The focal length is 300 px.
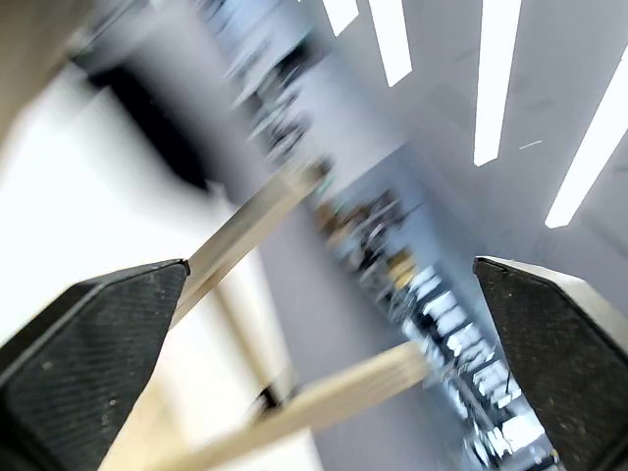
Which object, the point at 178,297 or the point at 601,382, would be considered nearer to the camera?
the point at 601,382

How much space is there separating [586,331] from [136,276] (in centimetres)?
9.5

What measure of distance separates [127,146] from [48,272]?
0.976 ft

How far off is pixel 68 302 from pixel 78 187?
0.396 metres

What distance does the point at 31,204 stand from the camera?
0.957 ft

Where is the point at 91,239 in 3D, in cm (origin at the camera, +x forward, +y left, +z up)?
(33.3, 26.1, 1.1)

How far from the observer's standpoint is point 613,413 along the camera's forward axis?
50mm

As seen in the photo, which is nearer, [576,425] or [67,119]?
[576,425]

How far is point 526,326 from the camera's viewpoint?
0.073 meters

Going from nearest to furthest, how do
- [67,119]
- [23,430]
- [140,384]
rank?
[23,430] → [140,384] → [67,119]

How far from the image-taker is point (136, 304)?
7.1cm

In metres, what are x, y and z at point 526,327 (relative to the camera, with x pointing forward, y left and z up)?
(0.073, -0.049, -0.019)

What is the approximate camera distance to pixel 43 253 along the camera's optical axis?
27.8 cm

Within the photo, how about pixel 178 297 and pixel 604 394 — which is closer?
pixel 604 394

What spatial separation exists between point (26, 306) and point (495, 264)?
0.336 meters

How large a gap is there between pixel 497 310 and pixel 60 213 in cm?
40.6

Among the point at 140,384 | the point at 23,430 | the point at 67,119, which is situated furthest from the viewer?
the point at 67,119

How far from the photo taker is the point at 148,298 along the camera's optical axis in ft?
0.247

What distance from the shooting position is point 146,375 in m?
0.076

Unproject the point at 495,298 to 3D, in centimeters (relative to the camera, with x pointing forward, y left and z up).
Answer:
(8.7, -4.9, -1.4)

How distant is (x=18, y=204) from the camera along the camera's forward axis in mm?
278

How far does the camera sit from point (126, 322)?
0.219 ft

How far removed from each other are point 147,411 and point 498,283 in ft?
1.073
